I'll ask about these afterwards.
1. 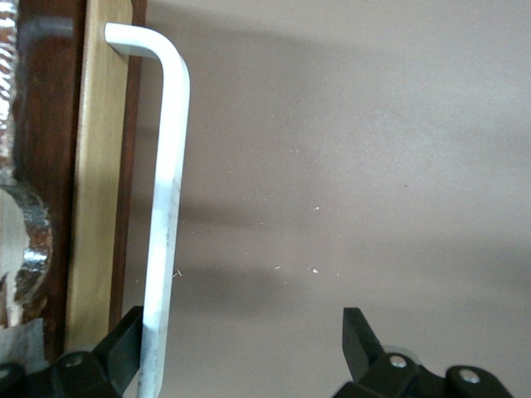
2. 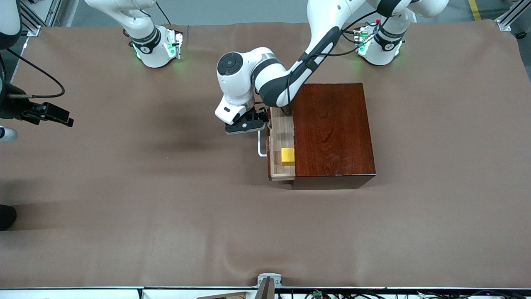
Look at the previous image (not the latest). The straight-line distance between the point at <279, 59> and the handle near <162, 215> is 20 centimeters.
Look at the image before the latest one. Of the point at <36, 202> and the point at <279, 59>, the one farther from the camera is the point at <279, 59>.
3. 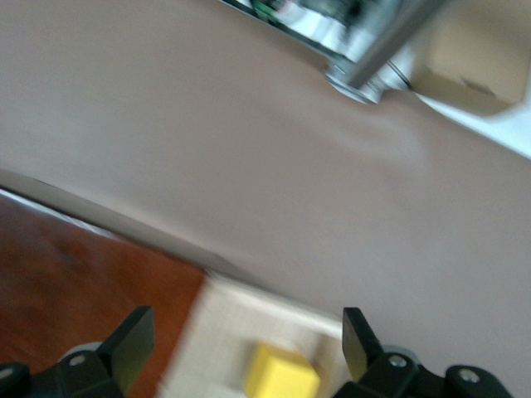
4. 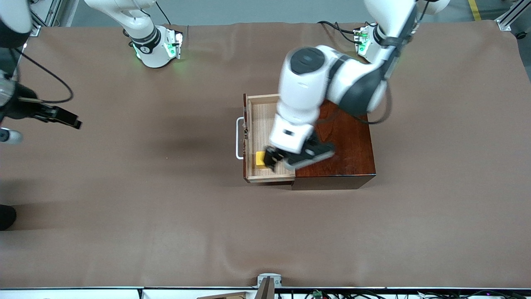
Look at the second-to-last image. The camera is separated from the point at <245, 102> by 47 centimeters.
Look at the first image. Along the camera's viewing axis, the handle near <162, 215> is 12 centimeters out.
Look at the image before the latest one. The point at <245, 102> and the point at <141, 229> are 23 centimeters apart.
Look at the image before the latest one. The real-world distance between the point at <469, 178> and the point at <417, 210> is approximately 11 centimeters.
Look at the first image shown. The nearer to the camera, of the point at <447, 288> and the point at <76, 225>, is the point at <76, 225>.
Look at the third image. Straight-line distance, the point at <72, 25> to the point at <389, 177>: 51 centimeters.
